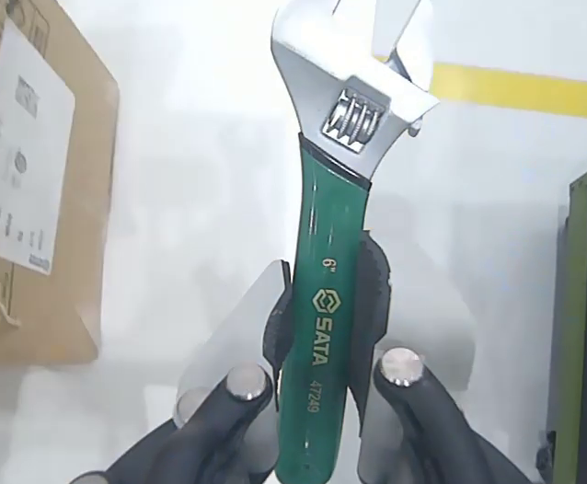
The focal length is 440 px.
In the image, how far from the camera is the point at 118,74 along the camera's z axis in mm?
405

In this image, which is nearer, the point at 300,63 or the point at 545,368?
the point at 300,63

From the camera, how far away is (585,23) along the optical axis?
3.627 feet

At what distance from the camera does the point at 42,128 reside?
0.931 ft

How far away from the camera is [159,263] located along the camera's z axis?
35.8cm

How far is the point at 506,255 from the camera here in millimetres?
940

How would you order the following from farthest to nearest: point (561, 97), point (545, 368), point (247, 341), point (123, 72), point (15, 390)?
point (561, 97), point (545, 368), point (123, 72), point (15, 390), point (247, 341)

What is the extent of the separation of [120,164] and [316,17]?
317mm

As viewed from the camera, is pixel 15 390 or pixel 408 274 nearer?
pixel 408 274

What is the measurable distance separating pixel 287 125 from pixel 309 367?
0.297 m

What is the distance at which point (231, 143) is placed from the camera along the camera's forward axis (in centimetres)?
38.4

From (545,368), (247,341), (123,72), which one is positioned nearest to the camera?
(247,341)

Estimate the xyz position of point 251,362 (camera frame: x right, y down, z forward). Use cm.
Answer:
(-1.0, 2.6, 9.4)

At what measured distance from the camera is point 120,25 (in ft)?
1.374

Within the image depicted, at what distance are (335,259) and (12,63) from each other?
9.56 inches

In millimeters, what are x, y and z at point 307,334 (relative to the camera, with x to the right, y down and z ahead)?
(2, 26, 120)

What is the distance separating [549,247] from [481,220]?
0.165 meters

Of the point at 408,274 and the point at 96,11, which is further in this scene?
the point at 96,11

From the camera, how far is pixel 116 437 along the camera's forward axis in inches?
12.70

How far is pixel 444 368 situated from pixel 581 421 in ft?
2.776

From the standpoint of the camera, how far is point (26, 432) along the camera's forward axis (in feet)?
1.078

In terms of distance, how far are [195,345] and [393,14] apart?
3.577ft

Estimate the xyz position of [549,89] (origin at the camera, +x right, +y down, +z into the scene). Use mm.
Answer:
(618, -373, 1050)
